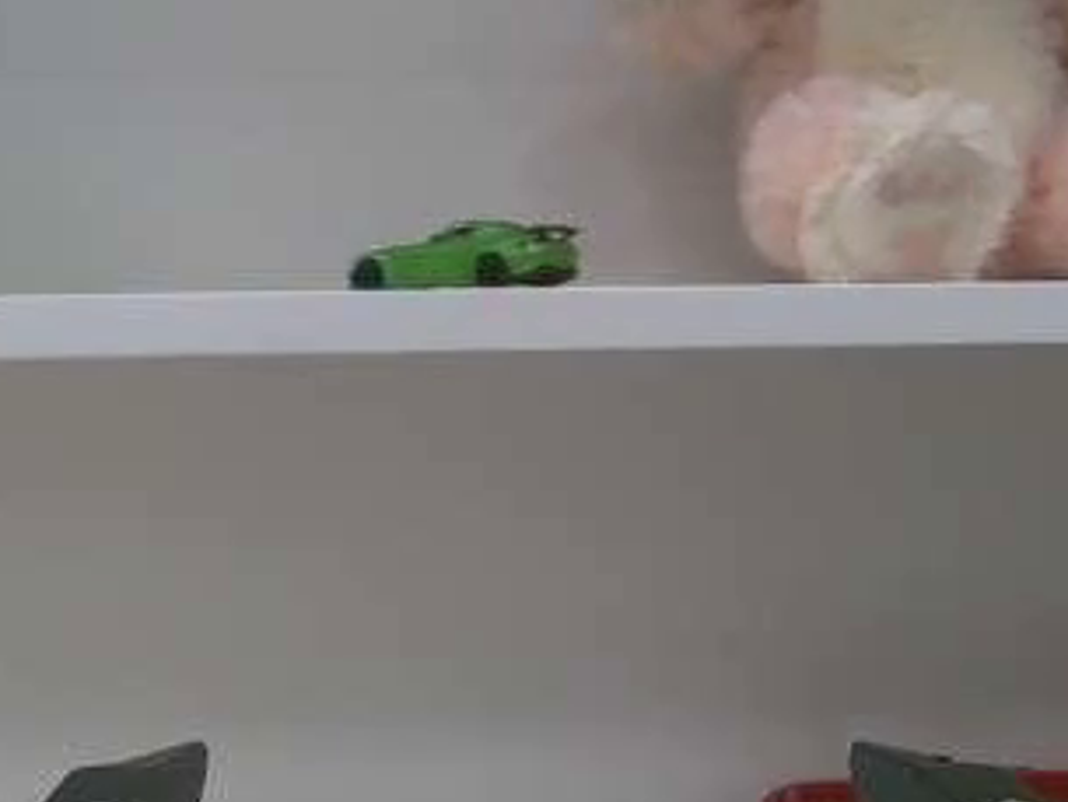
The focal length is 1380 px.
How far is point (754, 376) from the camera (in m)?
0.646
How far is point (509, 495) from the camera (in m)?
0.645
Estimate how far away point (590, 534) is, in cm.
64.8
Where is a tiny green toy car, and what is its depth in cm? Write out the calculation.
Pixel: (481, 250)
Edges: (361, 256), (575, 252)
Size in the image = sqrt((575 - 361)^2 + (256 - 252)^2) = 214 px
True size ≈ 7.4 cm
Depth = focal length * true size / size in the image = 1380 * 7.4 / 214 = 47.7 cm
